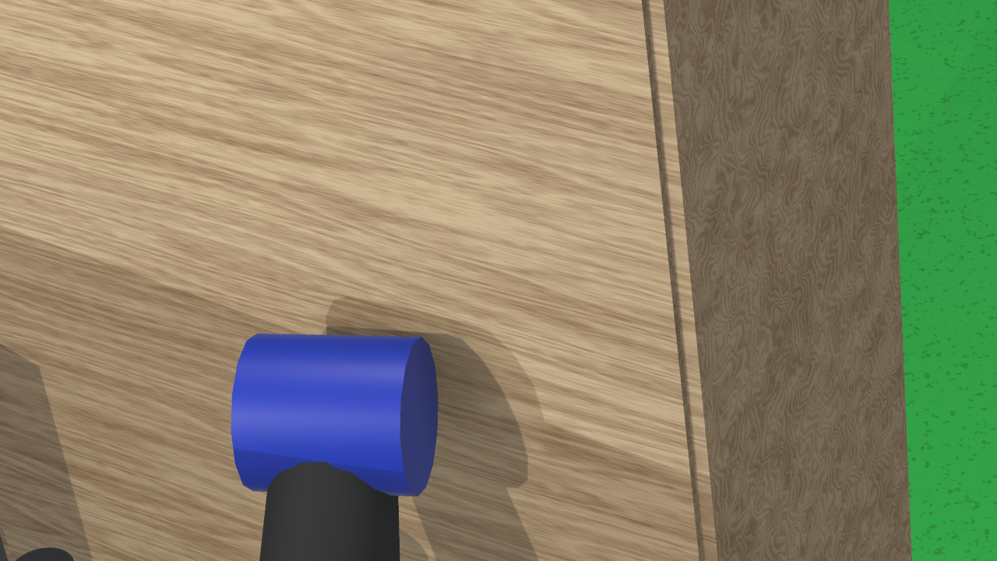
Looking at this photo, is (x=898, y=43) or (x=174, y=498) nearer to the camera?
(x=174, y=498)

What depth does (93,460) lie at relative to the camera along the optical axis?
153.9 cm

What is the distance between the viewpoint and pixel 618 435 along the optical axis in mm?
1294

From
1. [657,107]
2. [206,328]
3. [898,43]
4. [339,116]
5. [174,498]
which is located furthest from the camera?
[898,43]

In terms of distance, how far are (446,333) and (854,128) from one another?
0.216 metres

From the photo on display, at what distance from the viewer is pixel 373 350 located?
128.9 cm

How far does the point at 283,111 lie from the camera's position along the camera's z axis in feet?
4.223

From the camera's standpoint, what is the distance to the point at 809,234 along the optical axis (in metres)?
1.316

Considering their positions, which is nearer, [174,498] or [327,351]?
[327,351]

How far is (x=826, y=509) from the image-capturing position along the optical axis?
1.417 metres

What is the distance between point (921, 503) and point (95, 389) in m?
1.405

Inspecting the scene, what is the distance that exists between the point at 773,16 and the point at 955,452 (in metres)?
1.635

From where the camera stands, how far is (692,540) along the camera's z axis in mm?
1309

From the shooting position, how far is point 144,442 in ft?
4.929

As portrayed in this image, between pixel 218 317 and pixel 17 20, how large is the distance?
0.581 feet

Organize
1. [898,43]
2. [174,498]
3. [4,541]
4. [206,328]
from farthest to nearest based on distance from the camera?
[898,43], [4,541], [174,498], [206,328]

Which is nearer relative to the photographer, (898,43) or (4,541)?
(4,541)

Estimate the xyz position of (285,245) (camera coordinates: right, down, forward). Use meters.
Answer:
(-0.101, -0.017, 1.342)

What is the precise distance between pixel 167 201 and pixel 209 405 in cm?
13.1

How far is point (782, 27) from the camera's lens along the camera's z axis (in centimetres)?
123.5

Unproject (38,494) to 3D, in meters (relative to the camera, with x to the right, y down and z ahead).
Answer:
(-0.259, 0.120, 1.588)

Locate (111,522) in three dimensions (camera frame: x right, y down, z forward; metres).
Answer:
(-0.214, 0.134, 1.565)

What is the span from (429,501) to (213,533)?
17.0cm
